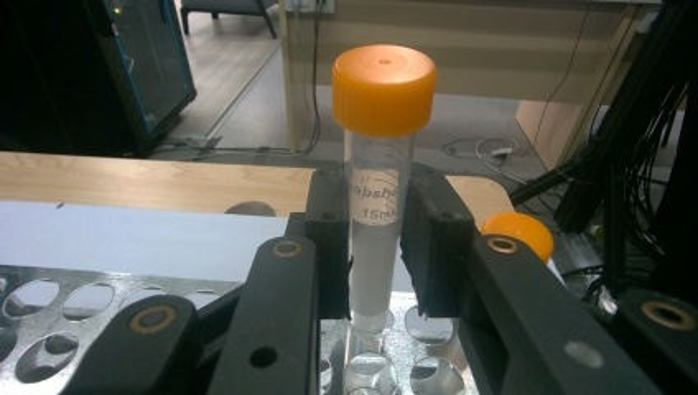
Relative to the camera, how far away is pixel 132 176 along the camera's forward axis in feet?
1.214

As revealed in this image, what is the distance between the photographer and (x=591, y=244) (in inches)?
50.31

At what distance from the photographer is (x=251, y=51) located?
2794mm

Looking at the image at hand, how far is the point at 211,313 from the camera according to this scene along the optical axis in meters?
0.068

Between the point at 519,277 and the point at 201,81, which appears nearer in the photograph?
the point at 519,277

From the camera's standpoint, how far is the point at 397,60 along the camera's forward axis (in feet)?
0.213

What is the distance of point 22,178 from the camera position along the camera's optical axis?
362mm

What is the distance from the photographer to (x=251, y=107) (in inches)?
79.19

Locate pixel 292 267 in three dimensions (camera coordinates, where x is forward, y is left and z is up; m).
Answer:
(0.067, 0.011, -0.013)

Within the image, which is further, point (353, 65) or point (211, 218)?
point (211, 218)

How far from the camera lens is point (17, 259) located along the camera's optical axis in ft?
0.840

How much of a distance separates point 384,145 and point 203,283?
0.120 meters

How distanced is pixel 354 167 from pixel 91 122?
1526mm

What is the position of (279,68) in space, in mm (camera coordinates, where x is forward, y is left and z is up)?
(2540, 496, 917)

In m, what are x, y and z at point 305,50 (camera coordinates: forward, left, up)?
(1.326, 0.161, 0.546)

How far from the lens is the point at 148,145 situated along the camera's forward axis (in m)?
1.490

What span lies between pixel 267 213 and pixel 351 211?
0.854 ft

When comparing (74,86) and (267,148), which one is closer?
(74,86)

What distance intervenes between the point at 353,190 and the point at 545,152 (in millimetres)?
1859

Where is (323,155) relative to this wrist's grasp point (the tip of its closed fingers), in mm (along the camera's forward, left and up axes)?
(1536, 125, 198)

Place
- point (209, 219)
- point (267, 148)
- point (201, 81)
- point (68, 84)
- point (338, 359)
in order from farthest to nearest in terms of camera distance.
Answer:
1. point (201, 81)
2. point (267, 148)
3. point (68, 84)
4. point (209, 219)
5. point (338, 359)

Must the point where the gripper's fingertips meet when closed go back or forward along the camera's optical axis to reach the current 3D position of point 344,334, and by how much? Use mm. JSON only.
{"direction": "forward", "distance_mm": 18}

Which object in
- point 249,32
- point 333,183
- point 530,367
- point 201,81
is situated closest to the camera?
point 530,367

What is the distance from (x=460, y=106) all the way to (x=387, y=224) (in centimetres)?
222.8

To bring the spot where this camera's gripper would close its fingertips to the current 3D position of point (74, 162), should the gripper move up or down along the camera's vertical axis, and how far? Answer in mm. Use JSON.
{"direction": "up", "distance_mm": 45}

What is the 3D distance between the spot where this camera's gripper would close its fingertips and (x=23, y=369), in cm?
13.4

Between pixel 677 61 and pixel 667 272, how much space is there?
22.50 inches
